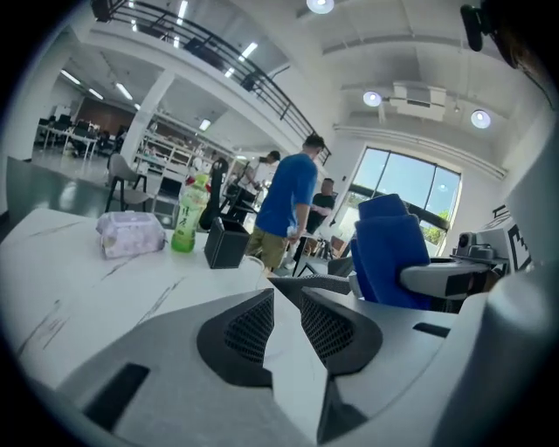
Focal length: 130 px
What distance separates the surface at (241, 120) from the camera?
About 2.60 m.
Quick one: the surface at (328, 168) nearer the lens than the surface at (316, 256)? (yes/no)
No.
Where along the depth axis is the surface at (175, 161), counting from the camera?
About 4.91 m.
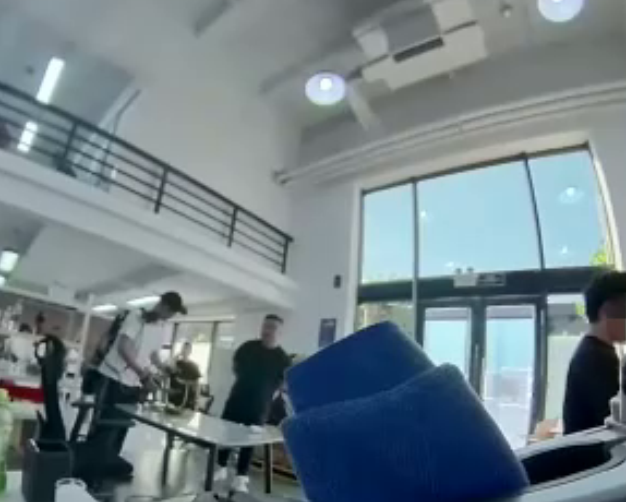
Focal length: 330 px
What distance separates the surface at (186, 92) from the camera?
About 4.71 m.
Quick one: the surface at (53, 389) nearer the lens than the surface at (201, 33)? (yes/no)
Yes.
Where along the depth axis is the surface at (339, 297), counting from the camera?
About 5.07 m.
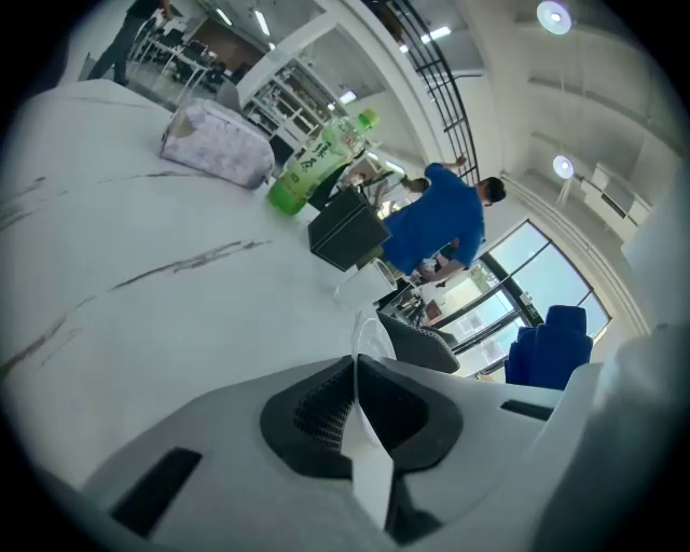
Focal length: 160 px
What distance separates the surface at (442, 311) from the camera?
About 3.80 m.
Quick one: the surface at (276, 237) nearer the lens than the surface at (469, 316)? (yes/no)
Yes.
Where along the depth axis is the surface at (303, 357), counting from the camera?
About 0.14 m.
